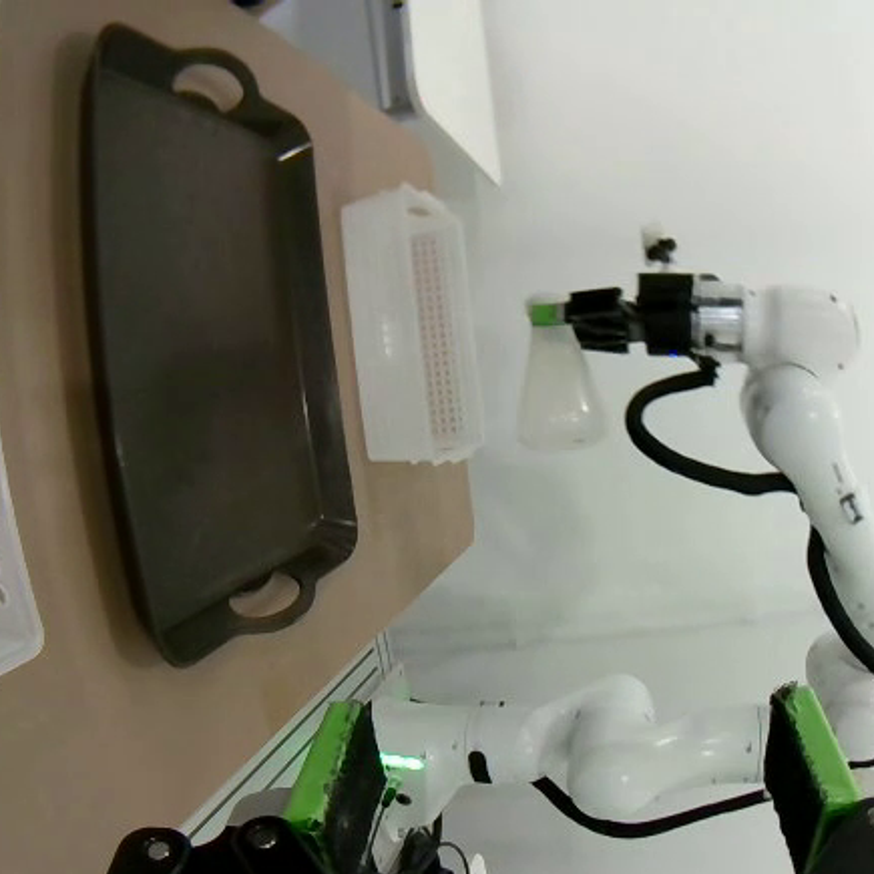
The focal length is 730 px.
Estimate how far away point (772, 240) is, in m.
1.51
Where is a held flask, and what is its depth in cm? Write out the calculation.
Position in the image: (559, 388)
Edge pixels: (561, 322), (561, 451)
Size in pixels = 451 - 322 = 129 px
Physical size: about 13.7 cm
Depth = focal length * physical size / size in pixels = 730 * 13.7 / 129 = 77.5 cm
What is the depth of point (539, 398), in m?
0.77
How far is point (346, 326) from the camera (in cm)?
69.0
